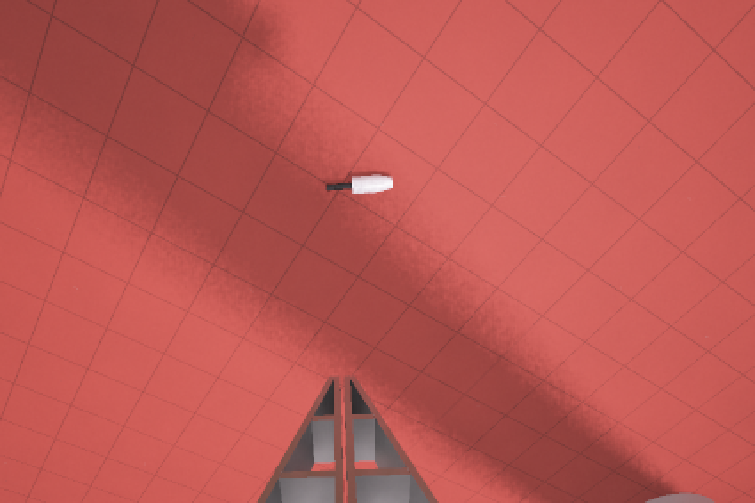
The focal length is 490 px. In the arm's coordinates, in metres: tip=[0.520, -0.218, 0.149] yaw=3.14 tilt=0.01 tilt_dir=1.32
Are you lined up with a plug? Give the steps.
Plug: at (365, 183)
Going straight down, the gripper lands at: (336, 189)
Gap right in the image ≈ 0.015 m
Gap up in the image ≈ 0.003 m
Image right, in the arm's axes = (cos(yaw), sin(yaw)) = (cos(3.14), sin(3.14)) = (-1.000, 0.002)
Image up, in the arm's axes = (-sin(yaw), cos(yaw)) = (-0.002, -1.000)
Move = gap right × image right + gap up × image up = 0.015 × (-1.000, 0.002) + 0.003 × (-0.002, -1.000) = (-0.015, -0.003) m
New position = tip + move = (0.520, -0.218) + (-0.015, -0.003) = (0.505, -0.221) m
Length of the move = √((-0.015)² + (-0.003)²) = 0.015 m
Lined up (within 0.02 m)? 0.015 < 0.02, so yes
